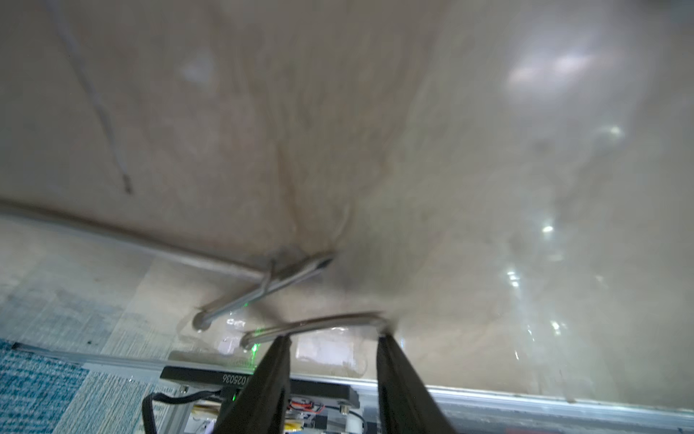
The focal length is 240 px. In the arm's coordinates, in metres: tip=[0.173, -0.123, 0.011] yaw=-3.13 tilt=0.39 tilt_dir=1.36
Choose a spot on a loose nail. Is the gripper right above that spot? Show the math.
Loose nail: at (311, 325)
Spot straight below the gripper: (340, 338)
Error right in the picture: about -0.010 m
Error up in the picture: about 0.015 m
Picture right, in the arm's axes = (cos(yaw), sin(yaw)) = (cos(-3.13), sin(-3.13)) = (-1.000, -0.012)
Picture up, in the arm's axes = (-sin(yaw), cos(yaw)) = (0.012, -1.000)
Move = error right * picture right + error up * picture up = -0.010 * (-1.000, -0.012) + 0.015 * (0.012, -1.000) = (0.010, -0.015) m
New position = tip + move = (0.173, -0.123) + (0.010, -0.015) = (0.183, -0.138) m
Distance to move = sqrt(0.010^2 + (-0.015)^2) = 0.018 m
Lined up (within 0.02 m)? 0.018 < 0.02, so yes
